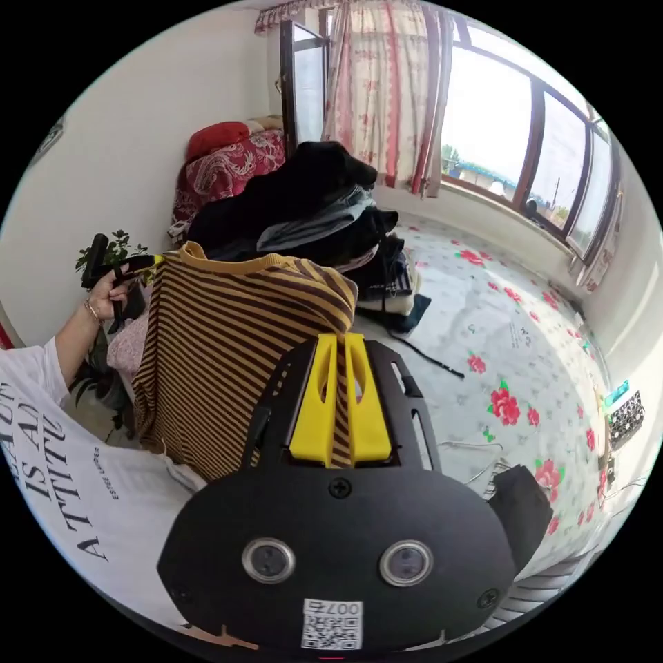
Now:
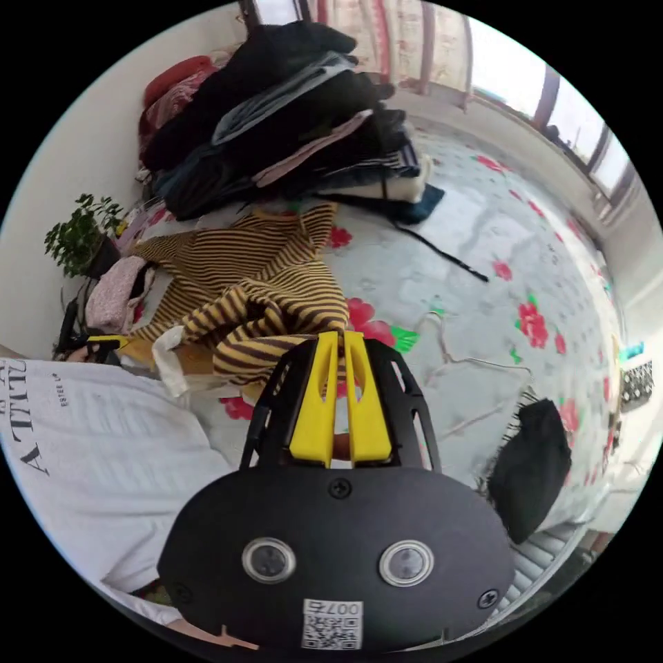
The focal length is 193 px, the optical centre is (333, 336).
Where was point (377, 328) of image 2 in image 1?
hidden
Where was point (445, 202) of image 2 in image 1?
[431, 308]
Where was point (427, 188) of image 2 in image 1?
[416, 299]
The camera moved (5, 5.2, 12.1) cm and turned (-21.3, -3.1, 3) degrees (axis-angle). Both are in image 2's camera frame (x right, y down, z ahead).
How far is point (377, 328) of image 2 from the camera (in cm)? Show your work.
Same point in image 1: hidden, so can't triangulate
Depth by eye ≈ 37.8 cm
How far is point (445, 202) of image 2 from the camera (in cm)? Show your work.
Same point in image 1: (431, 308)
Lens distortion: too large to triangulate
Depth by eye ≈ 47.3 cm
